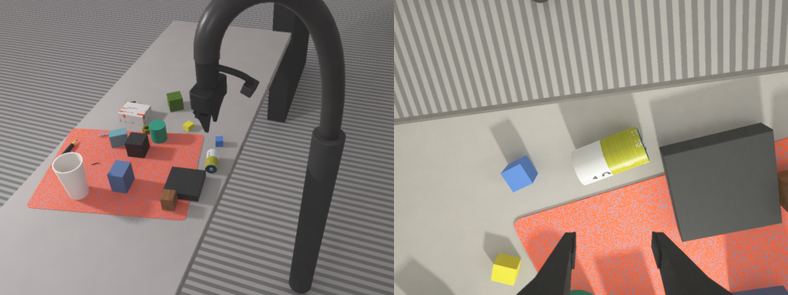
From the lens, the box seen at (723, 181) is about 25.9cm away.
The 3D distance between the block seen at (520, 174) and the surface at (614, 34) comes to 81.2cm.
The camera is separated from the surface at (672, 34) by 96.2cm.
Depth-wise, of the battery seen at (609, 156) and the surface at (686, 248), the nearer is the battery seen at (609, 156).
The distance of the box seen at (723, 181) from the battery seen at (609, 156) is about 10.1cm.
